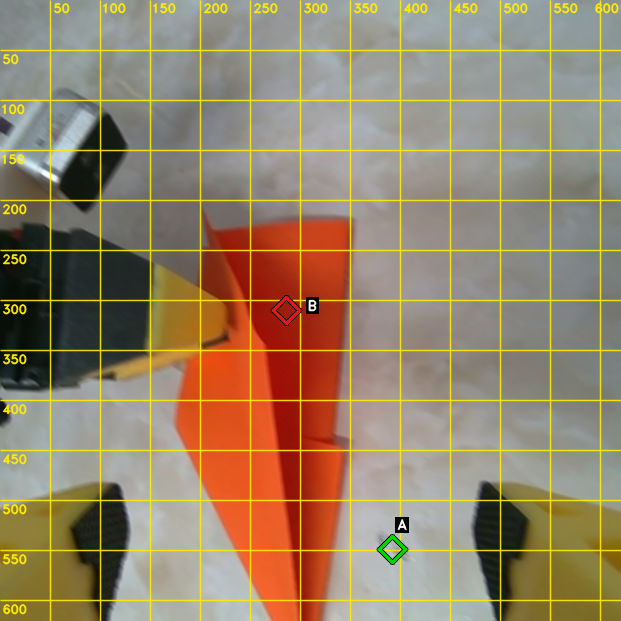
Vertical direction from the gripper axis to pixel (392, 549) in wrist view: down
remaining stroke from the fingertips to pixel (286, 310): 16 cm
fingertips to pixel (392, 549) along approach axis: 7 cm
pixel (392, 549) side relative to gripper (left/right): right
